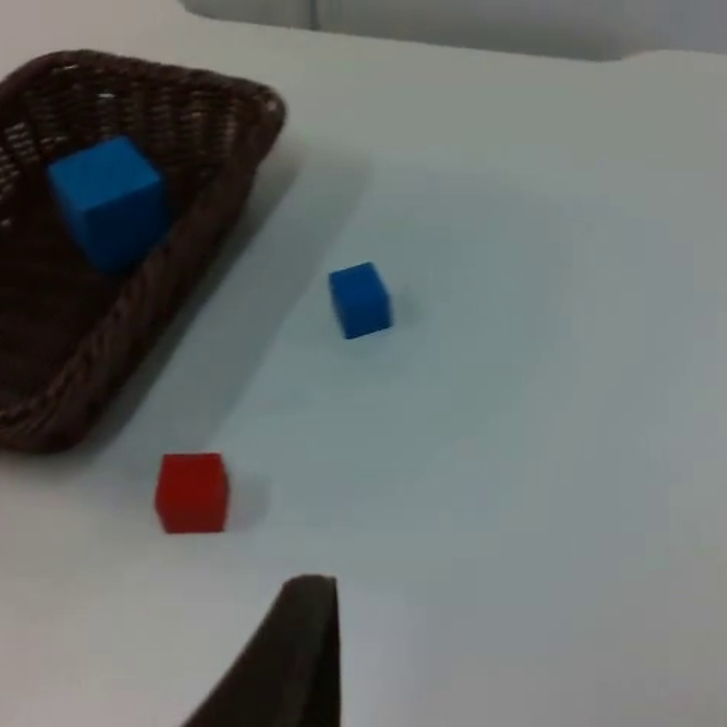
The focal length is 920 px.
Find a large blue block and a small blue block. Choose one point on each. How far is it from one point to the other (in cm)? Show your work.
Large blue block: pixel (111, 200), depth: about 53.0 cm
Small blue block: pixel (359, 297), depth: about 52.2 cm
Gap across the image: about 15.2 cm
Depth gap = 53.0 - 52.2 = 0.8 cm
Distance = sqrt(gap across the image^2 + depth gap^2) = sqrt(15.2^2 + 0.8^2) = 15.2 cm
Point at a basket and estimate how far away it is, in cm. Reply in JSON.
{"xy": [135, 67], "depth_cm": 61.7}
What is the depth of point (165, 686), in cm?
40.7
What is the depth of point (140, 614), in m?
0.43
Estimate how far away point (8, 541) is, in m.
0.46
